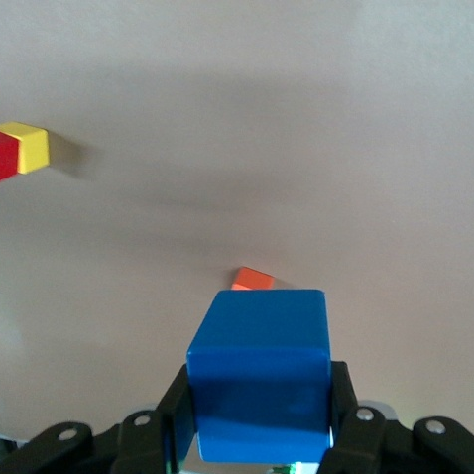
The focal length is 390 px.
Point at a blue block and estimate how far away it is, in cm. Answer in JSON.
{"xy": [259, 354], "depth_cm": 12.9}
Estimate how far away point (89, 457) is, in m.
0.10
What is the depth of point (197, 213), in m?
0.54
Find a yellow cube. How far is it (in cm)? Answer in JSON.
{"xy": [34, 138], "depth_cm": 49.7}
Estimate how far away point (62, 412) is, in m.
0.78
